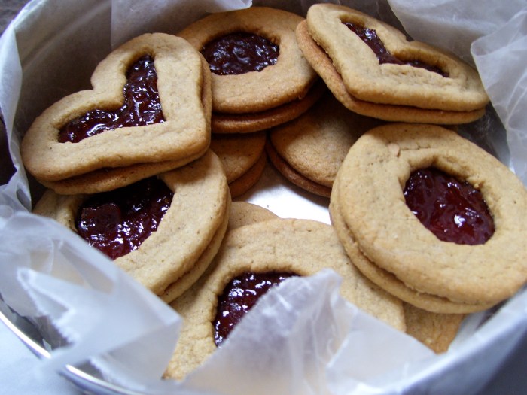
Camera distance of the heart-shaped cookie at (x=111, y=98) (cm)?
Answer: Close to 23.1 centimeters.
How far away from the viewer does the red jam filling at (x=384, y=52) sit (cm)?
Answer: It's about 24.1 centimeters away.
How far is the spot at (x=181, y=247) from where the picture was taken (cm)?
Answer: Looks like 20.8 centimeters.
